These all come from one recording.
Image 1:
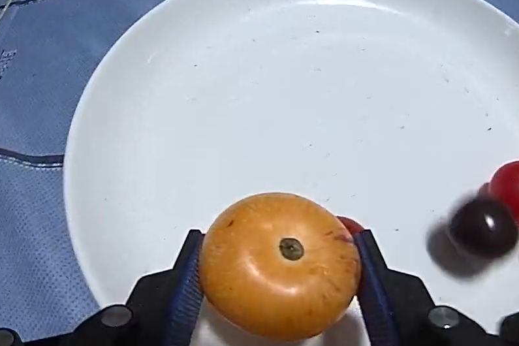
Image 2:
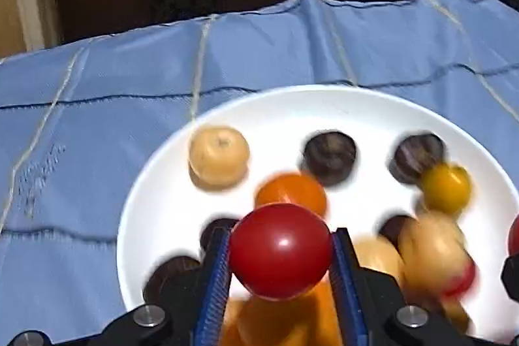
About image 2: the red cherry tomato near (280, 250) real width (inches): 1.1
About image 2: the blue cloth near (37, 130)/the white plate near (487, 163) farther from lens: blue cloth
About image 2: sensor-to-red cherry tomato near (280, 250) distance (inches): 4.0
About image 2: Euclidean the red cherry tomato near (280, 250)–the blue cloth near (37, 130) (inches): 13.3
